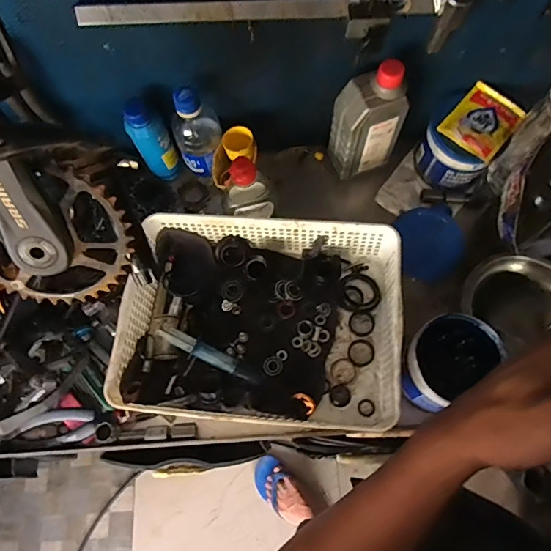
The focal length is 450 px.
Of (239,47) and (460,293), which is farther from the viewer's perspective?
(460,293)

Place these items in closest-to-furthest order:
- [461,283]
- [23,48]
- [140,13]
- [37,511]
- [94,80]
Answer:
[140,13] < [23,48] < [94,80] < [461,283] < [37,511]

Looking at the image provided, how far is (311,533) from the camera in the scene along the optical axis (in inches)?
12.21

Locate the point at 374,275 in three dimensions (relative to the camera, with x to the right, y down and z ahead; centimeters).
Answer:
(13.7, -0.1, 61.9)

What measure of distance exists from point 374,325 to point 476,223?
231 mm

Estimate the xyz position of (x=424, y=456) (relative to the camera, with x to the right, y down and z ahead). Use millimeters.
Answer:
(96, 117, 289)

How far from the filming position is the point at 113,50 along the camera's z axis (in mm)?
516

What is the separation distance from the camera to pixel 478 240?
66.4 centimetres

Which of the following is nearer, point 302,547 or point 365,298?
point 302,547

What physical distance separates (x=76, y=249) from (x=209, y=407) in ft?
0.91

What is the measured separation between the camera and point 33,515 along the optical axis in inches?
51.90

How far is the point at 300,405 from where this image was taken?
55.4cm

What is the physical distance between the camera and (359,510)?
0.986 ft

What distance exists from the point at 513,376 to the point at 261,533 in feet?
3.95

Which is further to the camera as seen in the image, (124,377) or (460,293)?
(460,293)

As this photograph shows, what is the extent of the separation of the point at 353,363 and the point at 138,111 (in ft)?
1.35

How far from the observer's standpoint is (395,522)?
0.29 meters

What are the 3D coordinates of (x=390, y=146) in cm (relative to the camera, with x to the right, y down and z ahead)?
(16.1, -18.0, 62.7)

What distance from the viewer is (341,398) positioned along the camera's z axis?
55.9 centimetres

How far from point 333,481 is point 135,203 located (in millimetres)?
1013

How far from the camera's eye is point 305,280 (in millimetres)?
612

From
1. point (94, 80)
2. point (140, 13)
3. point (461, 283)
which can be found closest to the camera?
point (140, 13)

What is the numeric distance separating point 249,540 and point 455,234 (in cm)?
108.1
